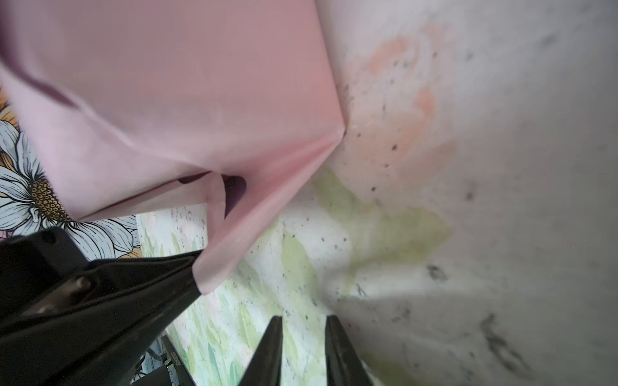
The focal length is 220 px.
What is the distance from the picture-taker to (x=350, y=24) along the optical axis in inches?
2.78

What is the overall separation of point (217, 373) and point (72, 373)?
0.633 feet

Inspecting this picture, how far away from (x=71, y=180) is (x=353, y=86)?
4.50 inches

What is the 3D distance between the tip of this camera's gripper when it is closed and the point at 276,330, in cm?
1.5

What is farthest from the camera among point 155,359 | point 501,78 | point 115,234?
point 115,234

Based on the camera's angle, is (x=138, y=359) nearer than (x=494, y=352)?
No

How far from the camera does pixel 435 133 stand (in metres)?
0.060

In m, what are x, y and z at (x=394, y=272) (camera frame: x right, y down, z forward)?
(0.032, 0.022, 0.075)

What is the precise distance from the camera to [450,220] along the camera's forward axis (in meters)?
0.061

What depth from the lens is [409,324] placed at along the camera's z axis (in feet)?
0.243

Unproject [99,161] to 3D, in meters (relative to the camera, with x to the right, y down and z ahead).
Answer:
(-0.074, -0.015, 0.079)

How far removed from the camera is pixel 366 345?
0.088 m

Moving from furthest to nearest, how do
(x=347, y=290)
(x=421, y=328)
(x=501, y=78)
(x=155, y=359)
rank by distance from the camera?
1. (x=155, y=359)
2. (x=347, y=290)
3. (x=421, y=328)
4. (x=501, y=78)

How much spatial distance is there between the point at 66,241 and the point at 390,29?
0.592 ft

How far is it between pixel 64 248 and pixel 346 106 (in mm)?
161

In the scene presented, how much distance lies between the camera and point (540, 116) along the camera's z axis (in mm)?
47

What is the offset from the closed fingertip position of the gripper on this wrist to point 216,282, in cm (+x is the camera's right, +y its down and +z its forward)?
(-4.0, -1.6, 0.8)

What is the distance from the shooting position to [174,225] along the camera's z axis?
0.281 metres

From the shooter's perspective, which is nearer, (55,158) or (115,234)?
(55,158)

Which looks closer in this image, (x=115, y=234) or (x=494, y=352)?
(x=494, y=352)

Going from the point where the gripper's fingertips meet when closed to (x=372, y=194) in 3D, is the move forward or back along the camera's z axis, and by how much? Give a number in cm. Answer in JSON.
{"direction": "back", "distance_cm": 1.8}

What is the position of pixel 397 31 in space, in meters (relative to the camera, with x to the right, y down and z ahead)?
(0.027, -0.047, 0.062)

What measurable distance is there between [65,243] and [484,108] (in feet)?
0.633

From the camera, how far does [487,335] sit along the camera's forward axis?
0.059 metres

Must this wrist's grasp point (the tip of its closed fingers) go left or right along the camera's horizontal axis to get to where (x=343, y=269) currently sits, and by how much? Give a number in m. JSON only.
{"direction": "right", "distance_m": 0.018}

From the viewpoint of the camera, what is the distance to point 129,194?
0.323 ft

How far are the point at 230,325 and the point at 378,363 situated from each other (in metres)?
0.146
